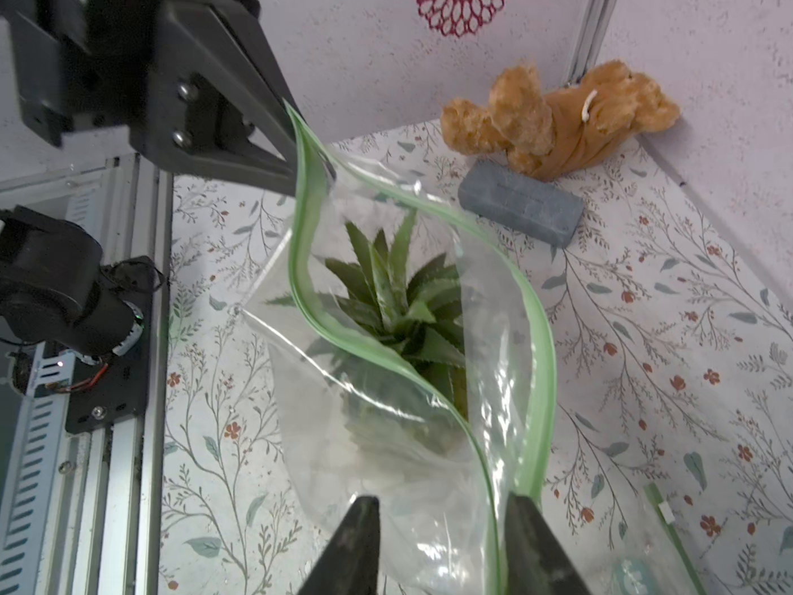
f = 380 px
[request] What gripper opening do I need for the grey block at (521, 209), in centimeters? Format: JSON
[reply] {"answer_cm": 7.1}
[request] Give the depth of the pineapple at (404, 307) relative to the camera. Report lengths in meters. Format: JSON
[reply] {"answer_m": 0.201}
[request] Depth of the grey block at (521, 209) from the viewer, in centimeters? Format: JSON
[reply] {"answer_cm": 49.5}
